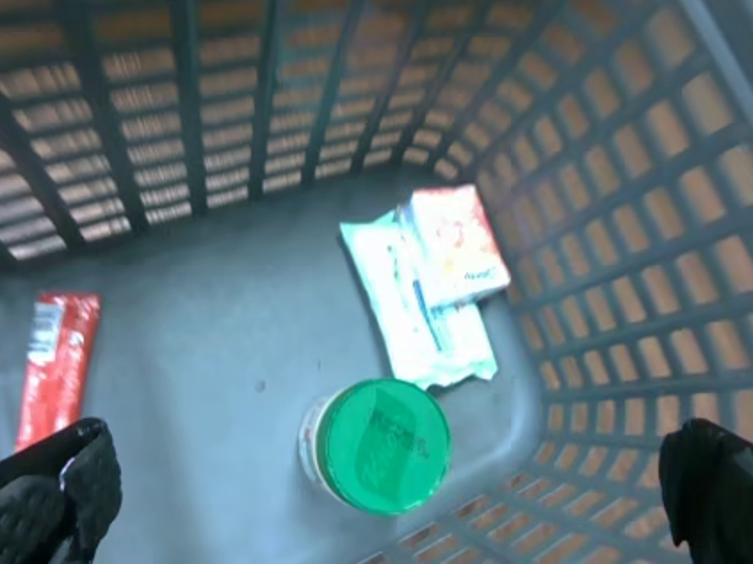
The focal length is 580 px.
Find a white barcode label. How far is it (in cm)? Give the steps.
Position in the image: (47, 312)
Edges: (41, 364), (49, 304)
Span in the image = √((49 − 41)² + (364 − 304)²) = 61 px
Actual span ≈ 3.4 cm
Distance = focal length × actual span ÷ span in the image = 580 × 3.4 ÷ 61 = 32.3 cm
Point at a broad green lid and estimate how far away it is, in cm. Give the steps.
Position in the image: (383, 427)
Edges: (383, 379), (383, 513)
Span in the image = 513 − 379 = 134 px
Actual span ≈ 6.2 cm
Distance = focal length × actual span ÷ span in the image = 580 × 6.2 ÷ 134 = 26.8 cm
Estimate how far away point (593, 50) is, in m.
0.283
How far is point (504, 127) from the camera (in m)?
0.347
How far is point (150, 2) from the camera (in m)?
0.197
